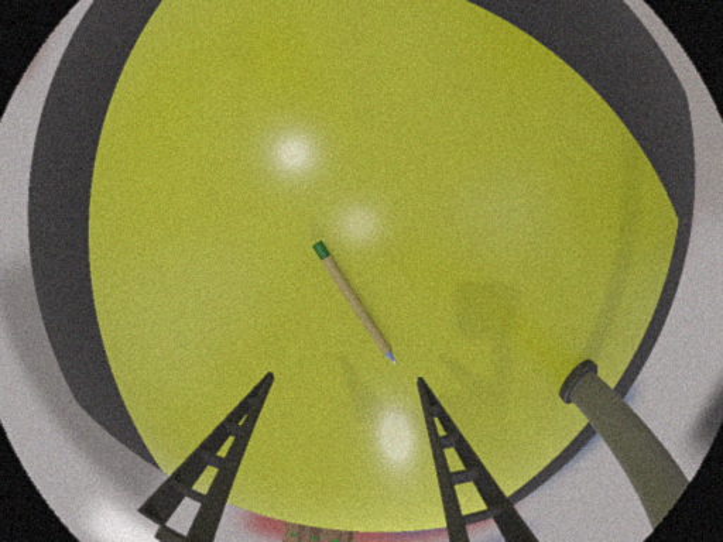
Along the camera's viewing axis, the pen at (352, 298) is twenty-two centimetres out.
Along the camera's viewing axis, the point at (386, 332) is twenty-four centimetres out.
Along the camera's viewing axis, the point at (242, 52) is sixteen centimetres out.
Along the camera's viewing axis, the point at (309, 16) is fifteen centimetres out.
